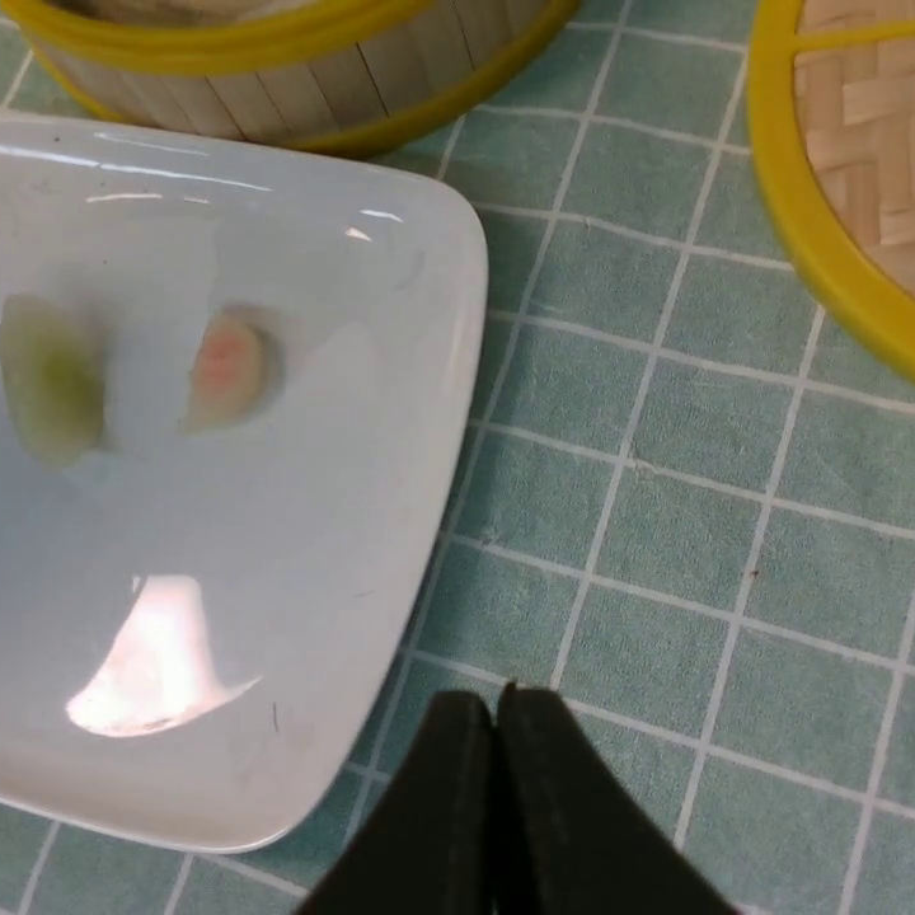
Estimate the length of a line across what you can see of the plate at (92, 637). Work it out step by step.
True span: about 23.8 cm
Opposite edges: (4, 801), (232, 144)
Span in pixels = sqrt((232 - 4)^2 + (801 - 144)^2) = 695 px
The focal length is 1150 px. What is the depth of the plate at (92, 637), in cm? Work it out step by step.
Depth = focal length * true span / span in pixels = 1150 * 23.8 / 695 = 39.4 cm
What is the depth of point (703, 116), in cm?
40.0
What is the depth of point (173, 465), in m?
0.403
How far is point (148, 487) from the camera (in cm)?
40.2
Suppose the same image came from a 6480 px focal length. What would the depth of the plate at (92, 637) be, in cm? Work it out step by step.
Depth = focal length * true span / span in pixels = 6480 * 23.8 / 695 = 221.9 cm
